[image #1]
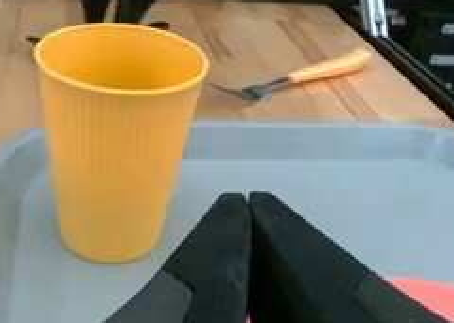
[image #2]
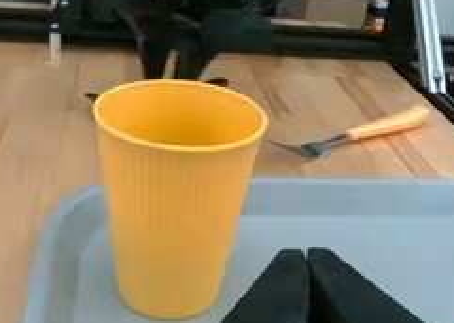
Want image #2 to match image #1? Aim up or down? down
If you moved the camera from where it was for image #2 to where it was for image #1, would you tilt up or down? down
